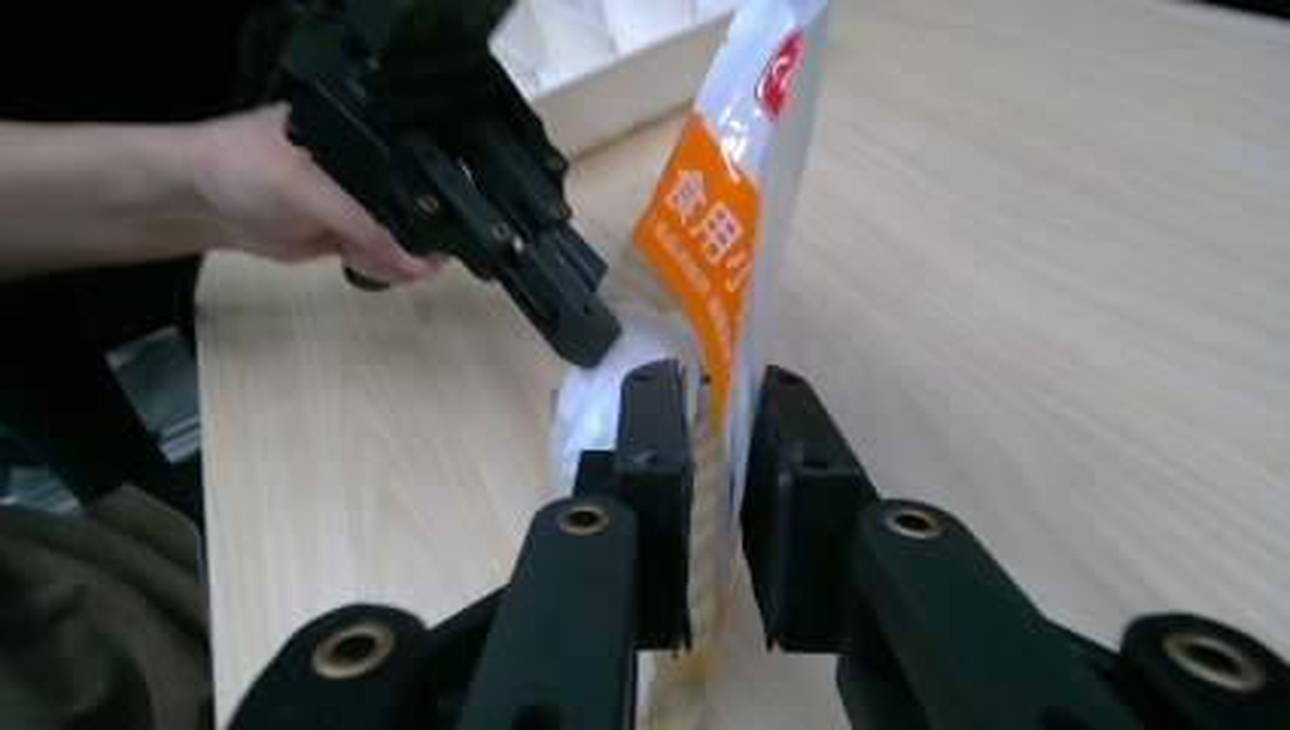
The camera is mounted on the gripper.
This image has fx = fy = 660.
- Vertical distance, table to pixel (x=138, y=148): 11 cm.
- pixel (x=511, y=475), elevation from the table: 0 cm.
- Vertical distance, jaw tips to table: 12 cm.
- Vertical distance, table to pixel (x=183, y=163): 10 cm.
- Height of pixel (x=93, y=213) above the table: 8 cm.
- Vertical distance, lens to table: 20 cm.
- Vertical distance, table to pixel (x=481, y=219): 10 cm.
